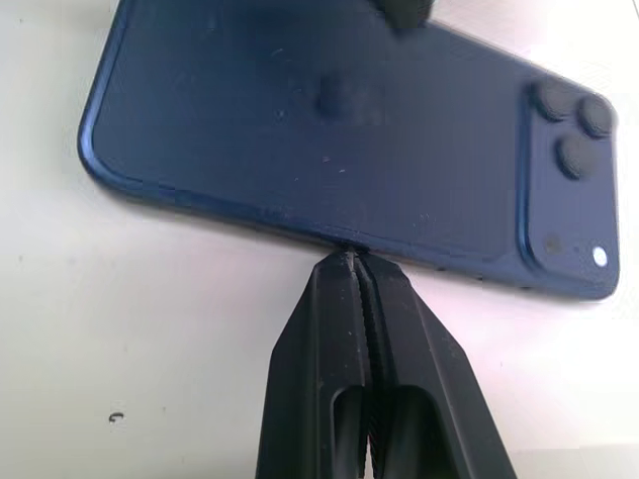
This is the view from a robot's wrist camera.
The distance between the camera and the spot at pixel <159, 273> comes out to nine centimetres.
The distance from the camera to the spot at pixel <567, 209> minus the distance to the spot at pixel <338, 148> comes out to three centimetres.
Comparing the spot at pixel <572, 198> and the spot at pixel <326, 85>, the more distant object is the spot at pixel <572, 198>.
